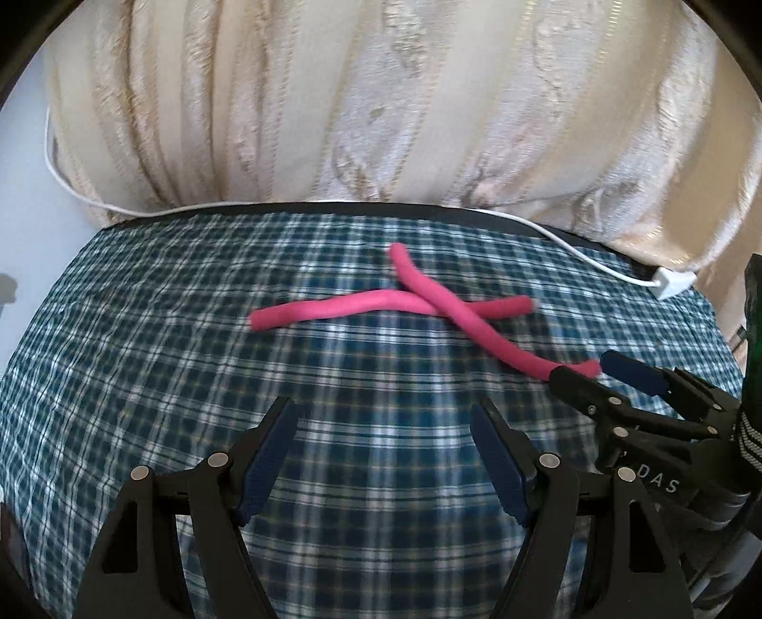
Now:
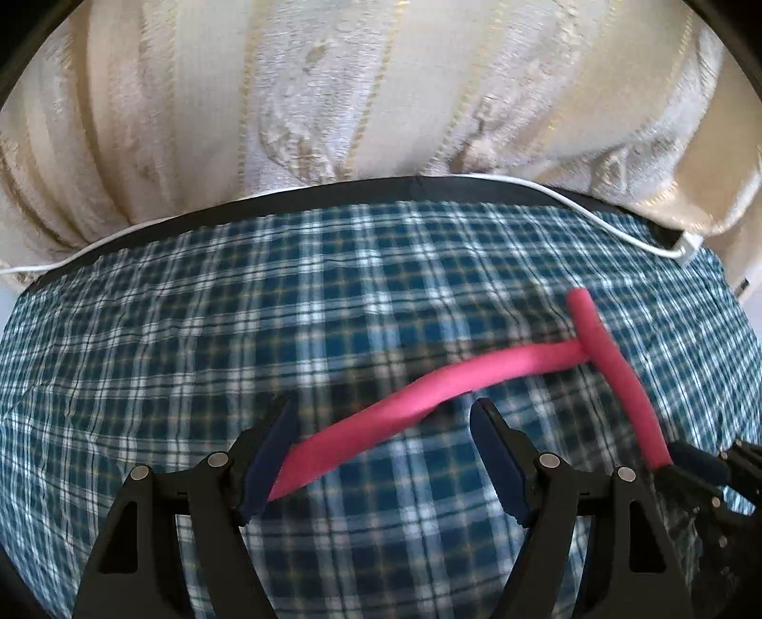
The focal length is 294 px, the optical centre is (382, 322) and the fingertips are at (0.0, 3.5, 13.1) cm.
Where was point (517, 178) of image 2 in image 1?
[513, 215]
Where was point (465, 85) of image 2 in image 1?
[471, 143]
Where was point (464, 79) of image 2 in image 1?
[470, 139]
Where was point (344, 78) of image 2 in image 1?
[392, 131]
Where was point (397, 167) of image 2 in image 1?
[423, 197]
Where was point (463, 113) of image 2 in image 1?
[468, 163]
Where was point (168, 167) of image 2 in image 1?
[266, 166]
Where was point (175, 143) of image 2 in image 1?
[274, 152]
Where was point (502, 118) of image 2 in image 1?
[497, 168]
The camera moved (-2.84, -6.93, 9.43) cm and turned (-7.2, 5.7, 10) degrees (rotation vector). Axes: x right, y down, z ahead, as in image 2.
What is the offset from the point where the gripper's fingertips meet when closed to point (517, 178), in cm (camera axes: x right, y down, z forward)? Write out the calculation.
Match in image 1: (513, 215)
Lens distortion: too large to triangulate
Depth by eye: about 25.9 cm
Right of the camera: about 14.3 cm
Down from the camera: about -15.2 cm
Offset = (right, down, depth) - fingertips = (14.3, -15.2, 25.9) - (0.0, 3.5, 13.1) = (14.3, -18.7, 12.8) cm
Would the fingertips close on that exact spot? no
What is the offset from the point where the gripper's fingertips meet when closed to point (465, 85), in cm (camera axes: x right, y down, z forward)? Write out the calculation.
Match in image 1: (471, 143)
Lens distortion: too large to triangulate
Depth by eye: about 16.6 cm
Right of the camera: about 6.5 cm
Down from the camera: about -18.5 cm
Offset = (right, down, depth) - fingertips = (6.5, -18.5, 16.6) - (0.0, 3.5, 13.1) = (6.5, -22.0, 3.5) cm
Would the fingertips close on that exact spot? no
